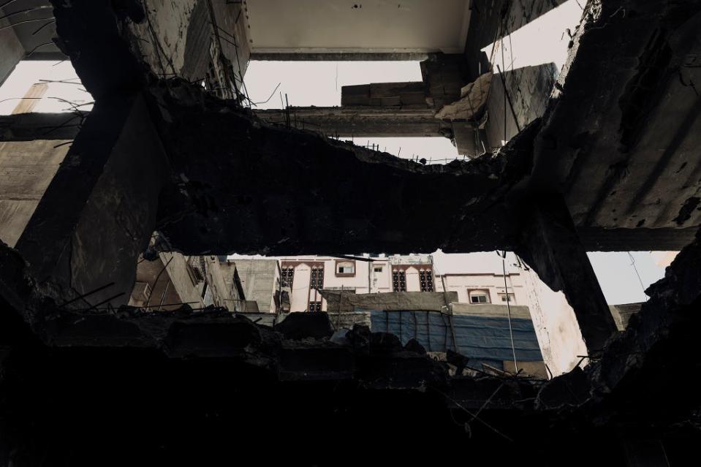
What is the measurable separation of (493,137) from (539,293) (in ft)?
15.0

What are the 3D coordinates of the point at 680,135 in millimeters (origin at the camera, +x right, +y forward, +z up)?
(3982, 5469, 1181)

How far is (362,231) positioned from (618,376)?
3.61 m

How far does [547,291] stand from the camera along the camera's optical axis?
19.0 ft

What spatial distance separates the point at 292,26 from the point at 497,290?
136ft

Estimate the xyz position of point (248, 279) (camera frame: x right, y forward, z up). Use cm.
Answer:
(-845, 3775, -383)

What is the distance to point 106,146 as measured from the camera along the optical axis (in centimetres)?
390

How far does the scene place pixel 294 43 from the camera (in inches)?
504

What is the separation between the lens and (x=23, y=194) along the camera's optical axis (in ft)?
31.7

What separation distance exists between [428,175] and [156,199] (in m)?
3.02

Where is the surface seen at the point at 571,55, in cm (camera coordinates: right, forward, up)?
(229, 471, 185)

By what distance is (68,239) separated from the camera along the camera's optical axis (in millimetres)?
3307

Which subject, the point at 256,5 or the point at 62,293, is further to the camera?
the point at 256,5

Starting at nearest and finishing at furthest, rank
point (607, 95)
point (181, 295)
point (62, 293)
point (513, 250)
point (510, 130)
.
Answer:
1. point (62, 293)
2. point (607, 95)
3. point (513, 250)
4. point (510, 130)
5. point (181, 295)

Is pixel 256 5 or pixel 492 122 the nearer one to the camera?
pixel 492 122

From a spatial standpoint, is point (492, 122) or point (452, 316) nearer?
point (492, 122)

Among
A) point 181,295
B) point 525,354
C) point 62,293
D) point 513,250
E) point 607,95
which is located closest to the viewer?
point 62,293

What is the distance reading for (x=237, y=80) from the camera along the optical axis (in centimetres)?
1098

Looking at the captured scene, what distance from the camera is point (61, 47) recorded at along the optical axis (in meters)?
4.07

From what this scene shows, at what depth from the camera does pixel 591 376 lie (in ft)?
10.2

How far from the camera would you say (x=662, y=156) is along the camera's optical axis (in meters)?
5.65

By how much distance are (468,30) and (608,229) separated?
7.36m

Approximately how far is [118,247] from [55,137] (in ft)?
25.6
